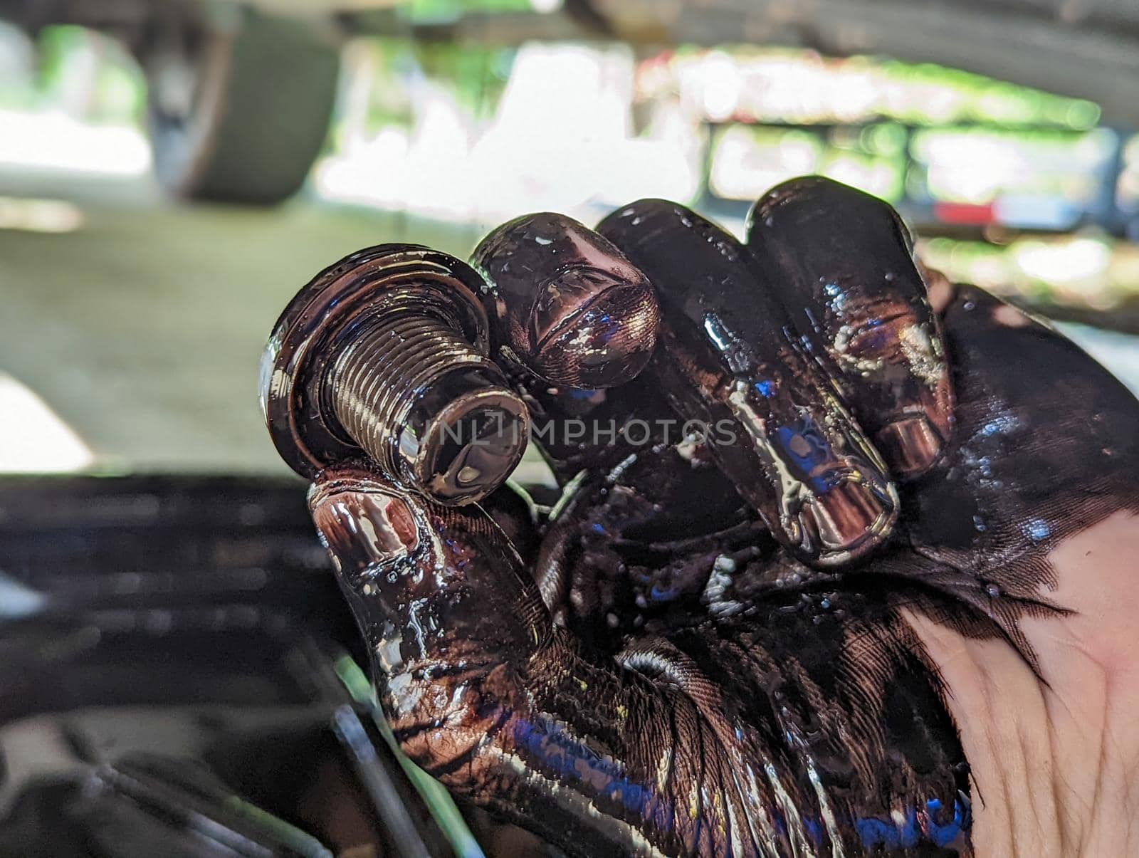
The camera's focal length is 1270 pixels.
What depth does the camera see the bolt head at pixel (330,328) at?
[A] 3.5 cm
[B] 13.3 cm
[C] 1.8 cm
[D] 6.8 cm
B

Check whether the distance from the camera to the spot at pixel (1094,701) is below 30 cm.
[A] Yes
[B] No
A

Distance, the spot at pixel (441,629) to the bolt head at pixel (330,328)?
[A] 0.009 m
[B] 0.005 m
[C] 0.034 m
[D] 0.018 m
C

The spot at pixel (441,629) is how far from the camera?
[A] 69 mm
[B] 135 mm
B

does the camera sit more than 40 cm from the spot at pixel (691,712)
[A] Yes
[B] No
B

